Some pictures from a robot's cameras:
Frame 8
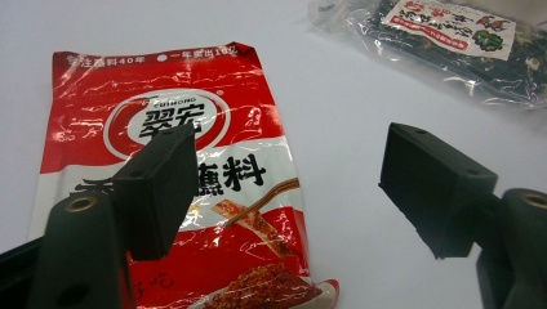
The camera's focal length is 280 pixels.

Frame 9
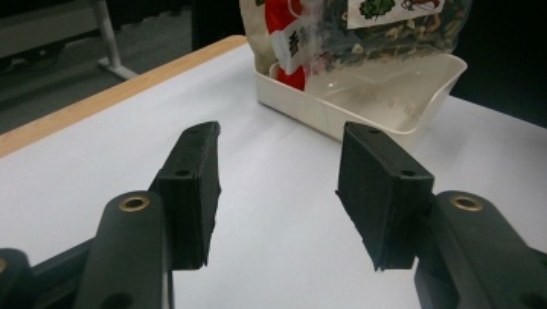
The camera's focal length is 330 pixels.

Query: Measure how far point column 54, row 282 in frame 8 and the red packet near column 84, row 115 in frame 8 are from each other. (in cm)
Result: The vector from point column 54, row 282 in frame 8 to the red packet near column 84, row 115 in frame 8 has a length of 18.0 cm.
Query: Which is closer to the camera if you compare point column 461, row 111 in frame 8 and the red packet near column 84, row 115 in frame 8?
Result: Of the red packet near column 84, row 115 in frame 8 and point column 461, row 111 in frame 8, the one nearer the lens is the red packet near column 84, row 115 in frame 8.
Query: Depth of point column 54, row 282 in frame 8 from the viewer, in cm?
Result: The image puts point column 54, row 282 in frame 8 at a depth of 4.9 cm.
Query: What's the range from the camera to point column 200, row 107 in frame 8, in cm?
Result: Measured from the camera, point column 200, row 107 in frame 8 is 20.5 cm away.
